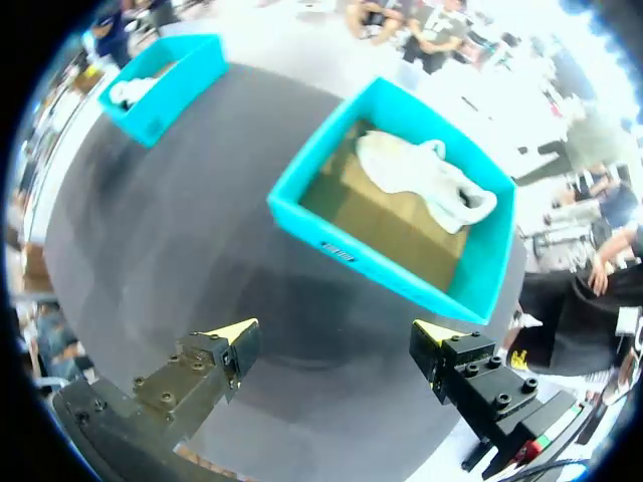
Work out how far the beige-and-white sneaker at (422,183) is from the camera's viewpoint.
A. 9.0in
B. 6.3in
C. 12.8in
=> C
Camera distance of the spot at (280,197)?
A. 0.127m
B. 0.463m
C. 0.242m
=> C
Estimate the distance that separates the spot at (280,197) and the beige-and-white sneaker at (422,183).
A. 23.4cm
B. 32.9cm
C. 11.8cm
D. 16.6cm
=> A
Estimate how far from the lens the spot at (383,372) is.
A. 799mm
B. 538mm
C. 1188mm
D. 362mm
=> D
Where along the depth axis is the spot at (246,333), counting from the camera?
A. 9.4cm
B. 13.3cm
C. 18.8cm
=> A
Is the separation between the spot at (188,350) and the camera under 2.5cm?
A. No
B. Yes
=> A
